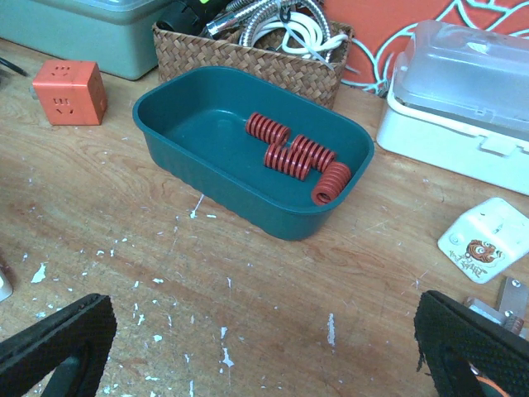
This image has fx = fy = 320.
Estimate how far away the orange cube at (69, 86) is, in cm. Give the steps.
Physical size: about 7.7 cm
Edge pixels: (69, 60), (69, 124)
Size in pixels = 124 - 60 = 64 px
Depth = focal length * physical size / size in pixels = 320 * 7.7 / 64 = 38.5 cm
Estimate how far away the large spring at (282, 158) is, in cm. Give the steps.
Physical size: about 5.4 cm
Edge pixels: (266, 152), (309, 169)
Size in pixels = sqrt((309 - 266)^2 + (169 - 152)^2) = 46 px
Depth = focal length * physical size / size in pixels = 320 * 5.4 / 46 = 37.6 cm
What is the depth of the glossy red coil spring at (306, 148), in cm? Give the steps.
Physical size: about 5.3 cm
Edge pixels: (293, 140), (330, 163)
Size in pixels = sqrt((330 - 293)^2 + (163 - 140)^2) = 44 px
Depth = focal length * physical size / size in pixels = 320 * 5.3 / 44 = 38.5 cm
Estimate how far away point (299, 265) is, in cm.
30.8
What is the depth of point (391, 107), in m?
0.392
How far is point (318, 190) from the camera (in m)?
0.340
